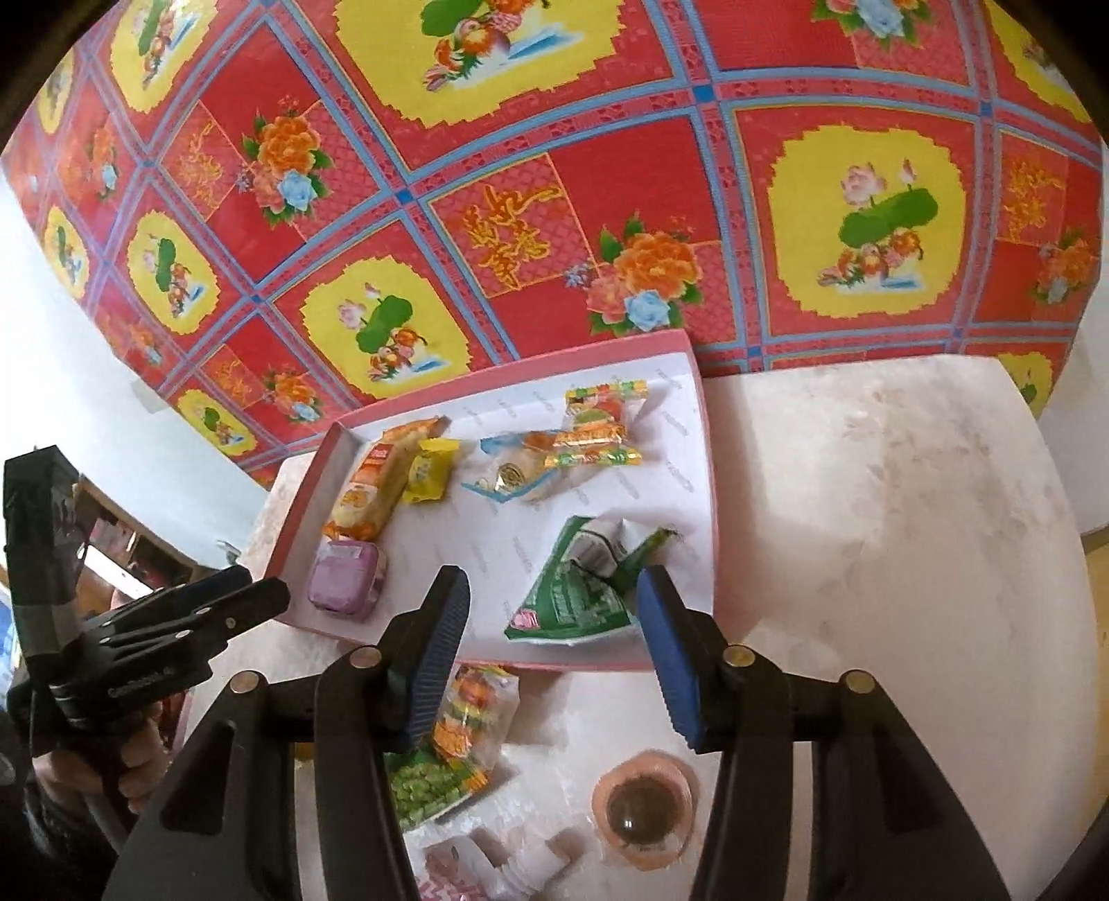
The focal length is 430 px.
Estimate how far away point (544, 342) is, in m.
0.246
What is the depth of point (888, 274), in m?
0.155
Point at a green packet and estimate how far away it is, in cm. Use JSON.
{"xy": [598, 558], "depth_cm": 15.7}
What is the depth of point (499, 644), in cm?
18.5
